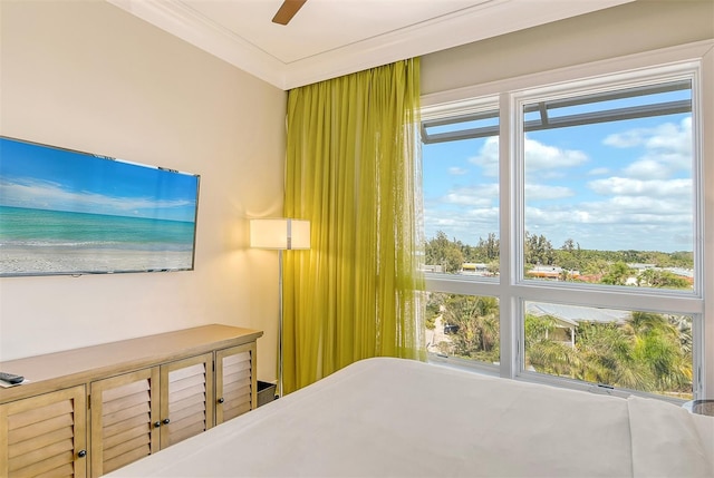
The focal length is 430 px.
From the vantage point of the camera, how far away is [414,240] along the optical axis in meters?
2.97

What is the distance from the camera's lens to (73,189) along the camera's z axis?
2176 millimetres

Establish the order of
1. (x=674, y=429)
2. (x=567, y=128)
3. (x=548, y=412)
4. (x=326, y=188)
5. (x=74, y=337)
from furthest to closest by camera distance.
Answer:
(x=326, y=188)
(x=567, y=128)
(x=74, y=337)
(x=548, y=412)
(x=674, y=429)

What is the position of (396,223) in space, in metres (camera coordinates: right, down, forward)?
(0.28, -0.11, 3.02)

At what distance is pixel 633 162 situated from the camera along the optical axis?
8.02ft

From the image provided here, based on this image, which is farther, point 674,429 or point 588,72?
point 588,72

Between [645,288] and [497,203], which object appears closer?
[645,288]

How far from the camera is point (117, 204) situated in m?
2.39

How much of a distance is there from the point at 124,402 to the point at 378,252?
71.0 inches

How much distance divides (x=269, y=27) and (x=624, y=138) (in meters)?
2.36

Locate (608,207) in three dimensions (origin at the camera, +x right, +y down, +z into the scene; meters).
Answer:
(1.49, -0.19, 2.52)

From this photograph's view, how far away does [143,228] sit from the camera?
2520 mm

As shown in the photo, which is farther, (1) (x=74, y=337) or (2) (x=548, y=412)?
(1) (x=74, y=337)

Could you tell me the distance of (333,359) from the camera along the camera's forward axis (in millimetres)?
3279

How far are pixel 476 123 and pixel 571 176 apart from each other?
0.75 metres

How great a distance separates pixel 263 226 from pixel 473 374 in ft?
6.03

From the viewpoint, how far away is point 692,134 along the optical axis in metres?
2.30

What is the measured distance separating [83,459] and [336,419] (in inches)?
50.5

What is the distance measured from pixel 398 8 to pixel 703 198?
2020mm

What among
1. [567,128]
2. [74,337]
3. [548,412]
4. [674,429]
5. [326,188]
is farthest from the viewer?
[326,188]

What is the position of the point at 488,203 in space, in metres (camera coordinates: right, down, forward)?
(0.91, -0.25, 2.94)

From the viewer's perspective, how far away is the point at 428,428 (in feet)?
4.37

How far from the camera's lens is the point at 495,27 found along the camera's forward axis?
2668 millimetres
